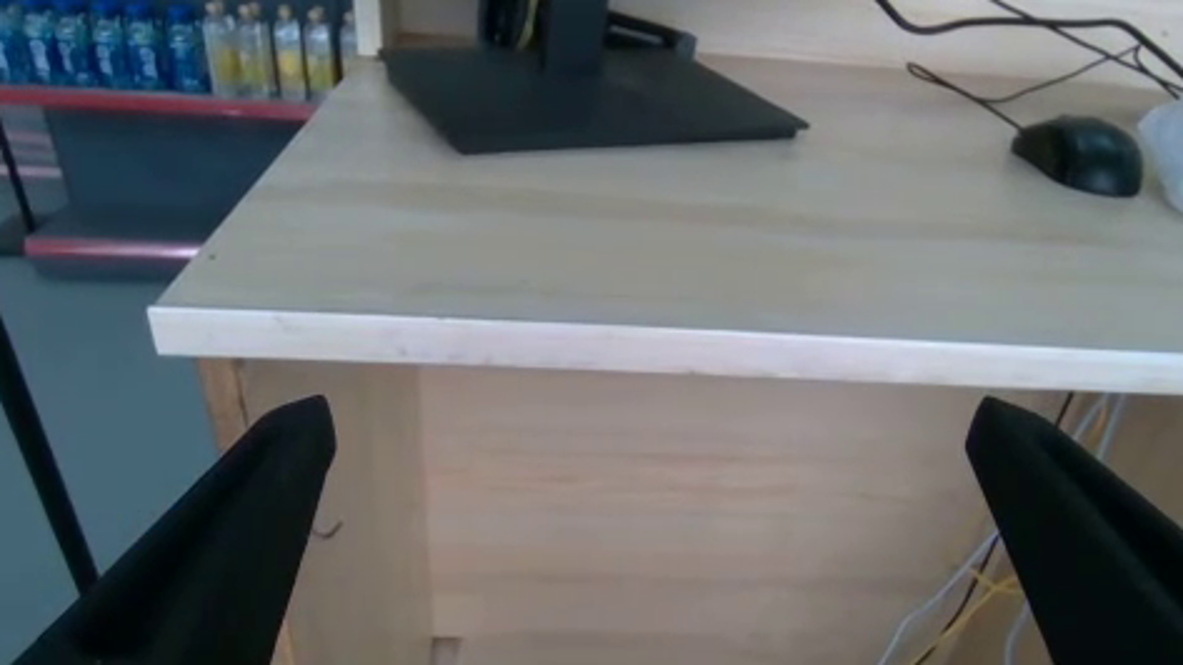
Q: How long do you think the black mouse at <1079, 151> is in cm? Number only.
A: 7.2
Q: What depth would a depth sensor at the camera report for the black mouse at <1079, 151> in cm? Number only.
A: 46.1
